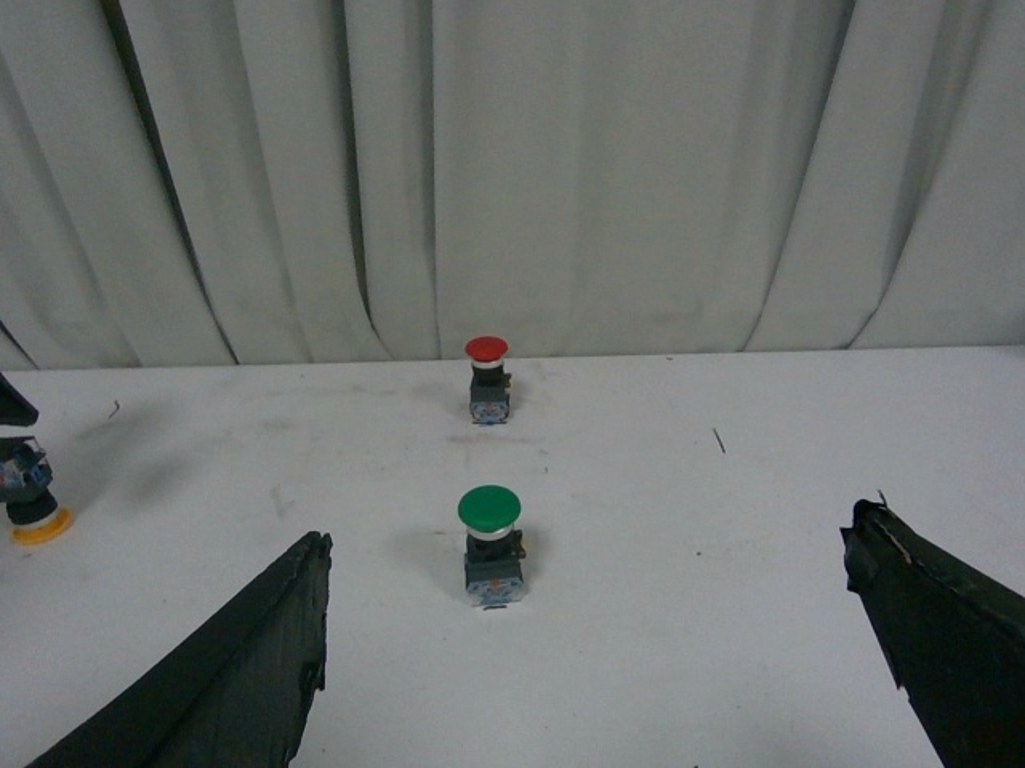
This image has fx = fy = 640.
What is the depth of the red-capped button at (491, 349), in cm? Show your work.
True size ≈ 3.7 cm
Edges: (465, 349), (506, 349)
Size in the image = 506 - 465 = 41 px
Distance from the camera = focal length * true size / size in the image = 640 * 3.7 / 41 = 57.8 cm
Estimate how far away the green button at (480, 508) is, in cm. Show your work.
True size ≈ 3.6 cm
Edges: (458, 508), (519, 508)
Size in the image = 519 - 458 = 61 px
Distance from the camera = focal length * true size / size in the image = 640 * 3.6 / 61 = 37.8 cm
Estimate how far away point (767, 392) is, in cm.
63.0
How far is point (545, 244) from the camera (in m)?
0.616
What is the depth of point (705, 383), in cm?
64.8
